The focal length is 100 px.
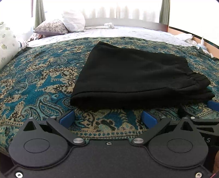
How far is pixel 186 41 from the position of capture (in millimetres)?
818

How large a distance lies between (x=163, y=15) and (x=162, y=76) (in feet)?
6.142

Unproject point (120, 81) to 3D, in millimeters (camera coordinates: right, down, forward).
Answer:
(21, -8, 182)

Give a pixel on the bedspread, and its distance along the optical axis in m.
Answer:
(41, 76), 0.229 m

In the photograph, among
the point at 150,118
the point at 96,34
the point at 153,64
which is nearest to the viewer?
the point at 150,118

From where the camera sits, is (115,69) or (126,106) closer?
(126,106)

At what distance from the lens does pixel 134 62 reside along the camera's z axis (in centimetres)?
24.7

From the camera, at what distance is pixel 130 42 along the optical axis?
0.506 metres

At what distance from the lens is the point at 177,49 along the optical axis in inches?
19.42

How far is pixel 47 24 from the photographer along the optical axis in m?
0.812

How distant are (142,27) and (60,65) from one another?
1.698 m

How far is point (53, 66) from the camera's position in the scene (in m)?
0.274

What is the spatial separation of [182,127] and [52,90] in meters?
0.215

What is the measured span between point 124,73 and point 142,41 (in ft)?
1.534

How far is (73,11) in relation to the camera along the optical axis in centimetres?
84.4

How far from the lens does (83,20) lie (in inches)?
40.91

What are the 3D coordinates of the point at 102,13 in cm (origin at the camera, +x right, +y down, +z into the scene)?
(-11.0, -116.3, 132.0)

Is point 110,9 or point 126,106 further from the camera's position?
point 110,9
